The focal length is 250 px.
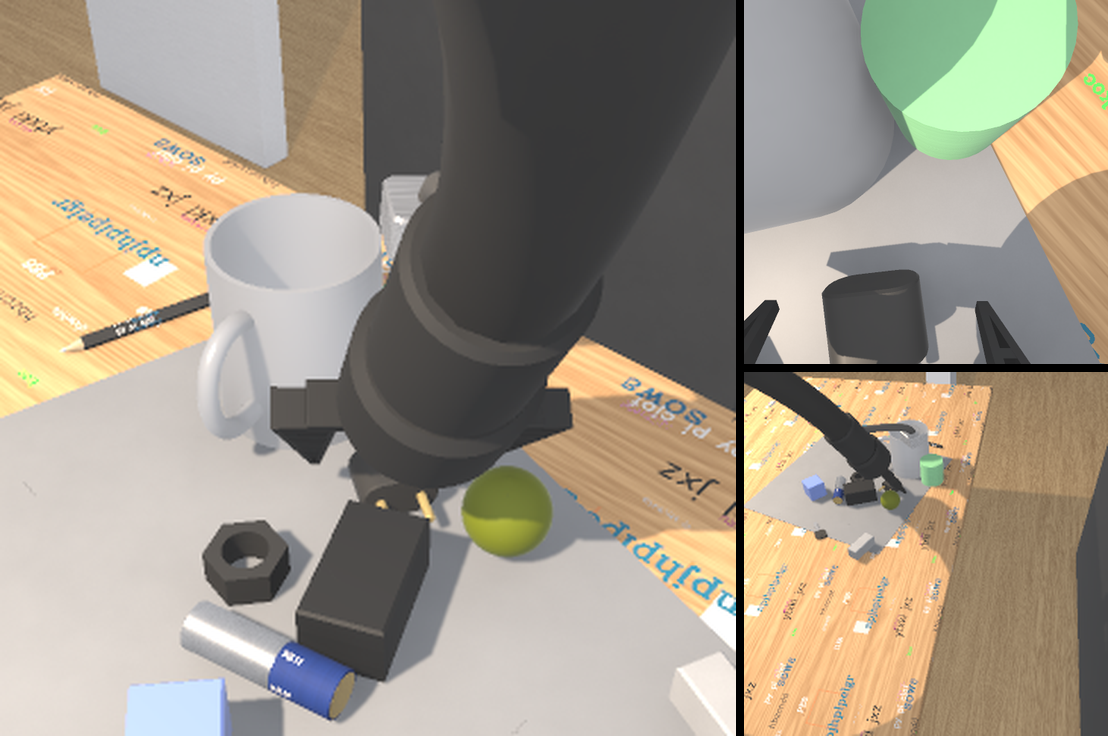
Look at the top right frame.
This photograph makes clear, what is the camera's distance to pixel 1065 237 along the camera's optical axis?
0.105 m

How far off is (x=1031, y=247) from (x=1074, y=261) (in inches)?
0.71

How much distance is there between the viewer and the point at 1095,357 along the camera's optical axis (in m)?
0.102

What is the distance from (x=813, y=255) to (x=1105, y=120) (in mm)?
135

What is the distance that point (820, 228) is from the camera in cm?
10.7

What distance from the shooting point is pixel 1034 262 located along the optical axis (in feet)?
0.340

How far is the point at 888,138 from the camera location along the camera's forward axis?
99 millimetres

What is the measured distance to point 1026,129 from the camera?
10.7 cm

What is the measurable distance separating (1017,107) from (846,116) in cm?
3.7

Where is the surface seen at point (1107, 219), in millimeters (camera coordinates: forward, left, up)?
(105, -73, -15)

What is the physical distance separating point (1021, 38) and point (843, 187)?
6.1cm

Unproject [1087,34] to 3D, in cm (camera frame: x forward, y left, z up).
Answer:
(10.8, -6.7, 6.1)

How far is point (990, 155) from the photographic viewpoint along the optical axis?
0.347 ft

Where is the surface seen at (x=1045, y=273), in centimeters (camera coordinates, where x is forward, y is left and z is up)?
(10.3, -4.8, -3.7)

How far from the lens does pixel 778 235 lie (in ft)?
0.352

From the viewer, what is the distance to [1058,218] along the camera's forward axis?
10.5 centimetres
